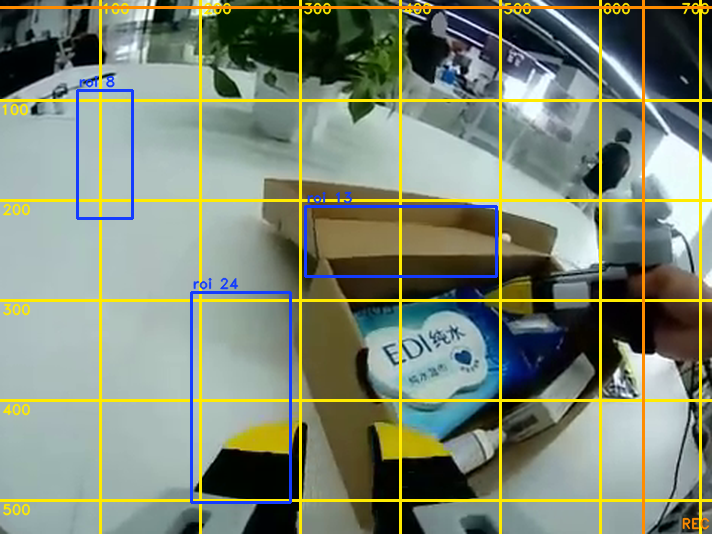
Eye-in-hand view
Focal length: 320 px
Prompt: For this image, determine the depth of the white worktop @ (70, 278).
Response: Roughly 19.5 cm.

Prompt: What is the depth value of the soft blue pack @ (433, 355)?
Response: It's 22.1 cm away.

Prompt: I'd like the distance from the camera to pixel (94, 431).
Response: I'd estimate 13.0 cm.

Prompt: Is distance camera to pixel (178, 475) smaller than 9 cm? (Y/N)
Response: N

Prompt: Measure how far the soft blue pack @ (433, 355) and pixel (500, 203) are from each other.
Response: That's roughly 55.6 cm.

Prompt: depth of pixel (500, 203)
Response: About 65.7 cm.

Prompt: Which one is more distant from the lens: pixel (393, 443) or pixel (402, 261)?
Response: Pixel (402, 261).

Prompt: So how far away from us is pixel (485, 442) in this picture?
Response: About 19.1 cm.

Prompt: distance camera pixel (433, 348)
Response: Somewhere near 22.7 cm.

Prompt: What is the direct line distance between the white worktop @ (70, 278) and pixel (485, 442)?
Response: Just about 37.2 cm.

